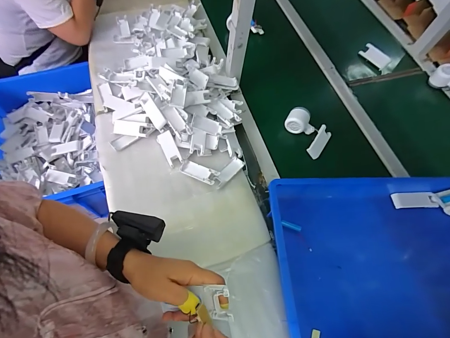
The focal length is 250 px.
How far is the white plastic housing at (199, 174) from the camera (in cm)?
64.7
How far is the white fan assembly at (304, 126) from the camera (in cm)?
69.7
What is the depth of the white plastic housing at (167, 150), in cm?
67.4
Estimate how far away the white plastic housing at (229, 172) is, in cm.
64.7
